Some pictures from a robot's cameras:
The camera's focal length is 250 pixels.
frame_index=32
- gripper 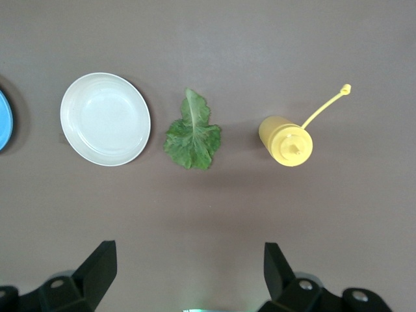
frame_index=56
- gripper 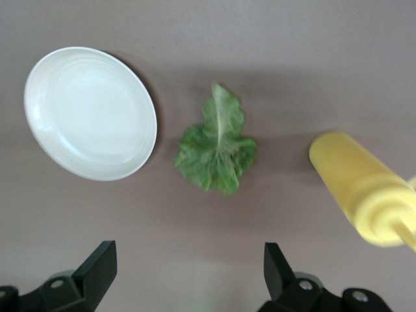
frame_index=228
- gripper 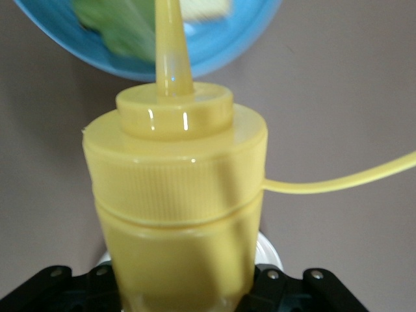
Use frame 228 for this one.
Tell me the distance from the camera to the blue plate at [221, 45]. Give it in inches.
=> 7.7
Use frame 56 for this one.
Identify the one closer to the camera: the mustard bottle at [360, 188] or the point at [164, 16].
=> mustard bottle at [360, 188]
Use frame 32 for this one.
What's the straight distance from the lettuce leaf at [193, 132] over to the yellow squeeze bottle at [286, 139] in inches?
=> 8.7
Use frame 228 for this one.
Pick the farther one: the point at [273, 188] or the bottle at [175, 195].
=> point at [273, 188]
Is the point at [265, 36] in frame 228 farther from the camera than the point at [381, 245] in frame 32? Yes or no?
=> no
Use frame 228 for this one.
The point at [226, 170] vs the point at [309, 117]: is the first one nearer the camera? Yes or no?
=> yes
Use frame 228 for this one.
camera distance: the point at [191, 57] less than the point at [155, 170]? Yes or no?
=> no
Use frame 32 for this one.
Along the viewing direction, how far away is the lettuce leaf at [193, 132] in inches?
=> 20.9
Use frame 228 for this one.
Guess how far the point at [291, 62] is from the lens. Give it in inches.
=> 9.1
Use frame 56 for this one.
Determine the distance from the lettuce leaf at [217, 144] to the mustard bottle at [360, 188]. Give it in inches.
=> 7.7
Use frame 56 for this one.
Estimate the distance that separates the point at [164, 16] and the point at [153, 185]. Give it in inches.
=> 10.1
